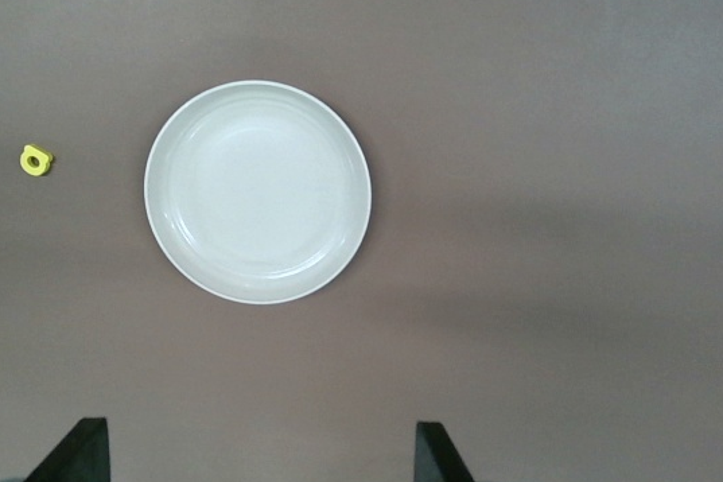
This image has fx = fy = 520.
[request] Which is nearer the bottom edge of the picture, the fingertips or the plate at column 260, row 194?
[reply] the fingertips
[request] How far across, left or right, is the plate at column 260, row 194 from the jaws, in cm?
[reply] left by 2.3
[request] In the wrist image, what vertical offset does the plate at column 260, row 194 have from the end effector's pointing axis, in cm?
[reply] up by 6.7
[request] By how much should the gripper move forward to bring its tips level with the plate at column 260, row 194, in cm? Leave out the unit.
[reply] 31.9
